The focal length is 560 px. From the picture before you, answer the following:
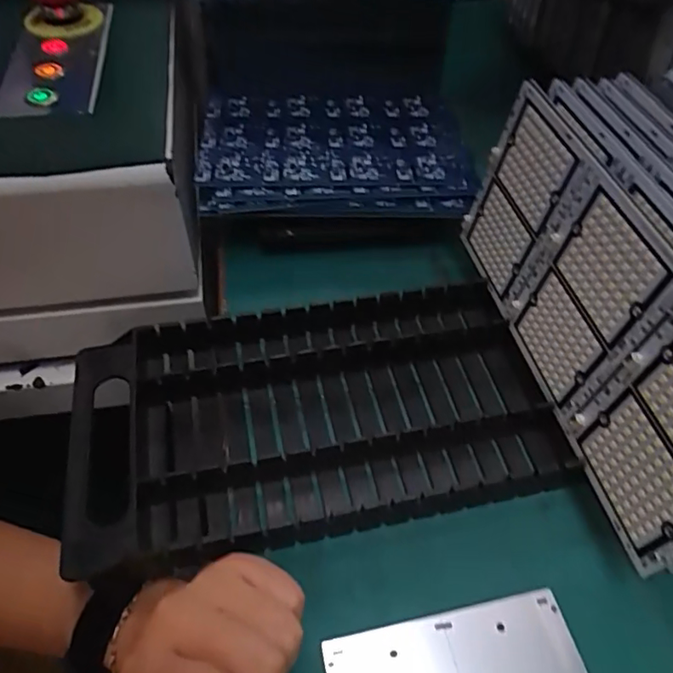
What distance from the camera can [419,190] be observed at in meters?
0.405

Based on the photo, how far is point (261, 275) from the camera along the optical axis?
443 millimetres

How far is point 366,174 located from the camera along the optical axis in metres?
0.411

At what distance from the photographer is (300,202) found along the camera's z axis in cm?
39.8

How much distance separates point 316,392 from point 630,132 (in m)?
0.229

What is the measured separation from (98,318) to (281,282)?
141 mm

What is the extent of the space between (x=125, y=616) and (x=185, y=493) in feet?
0.208

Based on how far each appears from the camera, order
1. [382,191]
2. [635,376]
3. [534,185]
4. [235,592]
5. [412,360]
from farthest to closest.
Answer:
[382,191] → [412,360] → [534,185] → [635,376] → [235,592]

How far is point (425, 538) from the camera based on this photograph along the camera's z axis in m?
0.295

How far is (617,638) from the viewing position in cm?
26.4

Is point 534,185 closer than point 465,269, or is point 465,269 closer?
point 534,185

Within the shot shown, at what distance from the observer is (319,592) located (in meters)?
0.274

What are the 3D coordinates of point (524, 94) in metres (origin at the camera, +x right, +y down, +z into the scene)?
(0.109, -0.140, 0.322)

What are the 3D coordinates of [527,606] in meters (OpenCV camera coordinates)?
(0.093, 0.131, 0.271)

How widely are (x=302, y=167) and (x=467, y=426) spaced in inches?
9.03

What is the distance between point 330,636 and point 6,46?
1.738 ft

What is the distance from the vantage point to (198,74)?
0.478m

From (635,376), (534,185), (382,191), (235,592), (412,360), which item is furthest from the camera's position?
(382,191)

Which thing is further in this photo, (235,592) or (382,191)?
(382,191)

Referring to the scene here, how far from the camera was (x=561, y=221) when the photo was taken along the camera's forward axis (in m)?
0.300

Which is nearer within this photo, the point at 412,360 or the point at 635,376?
the point at 635,376

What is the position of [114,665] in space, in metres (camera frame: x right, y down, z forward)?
(-0.106, 0.157, 0.264)
